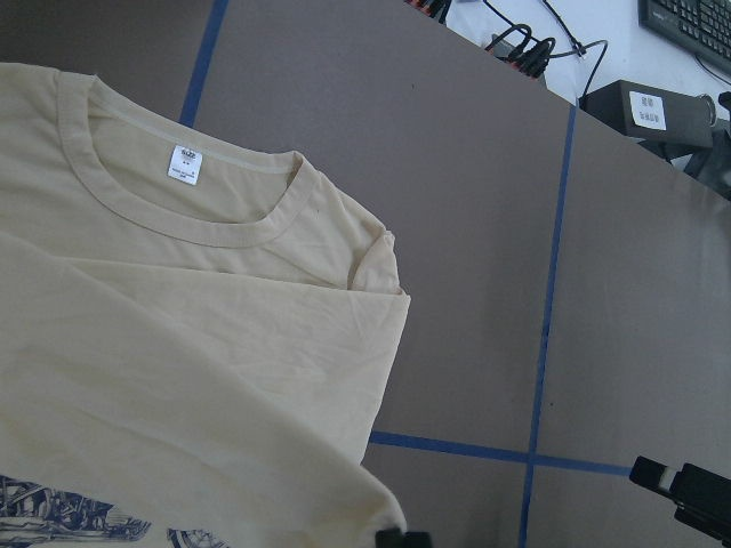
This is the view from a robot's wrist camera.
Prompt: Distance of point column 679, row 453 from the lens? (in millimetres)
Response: ~661 millimetres

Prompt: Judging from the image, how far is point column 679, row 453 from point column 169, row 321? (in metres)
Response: ~0.632 metres

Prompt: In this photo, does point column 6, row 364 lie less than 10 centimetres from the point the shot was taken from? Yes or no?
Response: No

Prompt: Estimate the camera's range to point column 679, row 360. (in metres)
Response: ~0.681 metres

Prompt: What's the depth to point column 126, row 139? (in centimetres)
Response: ~36.9 centimetres

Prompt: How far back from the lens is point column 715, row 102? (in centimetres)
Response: ~99.2 centimetres

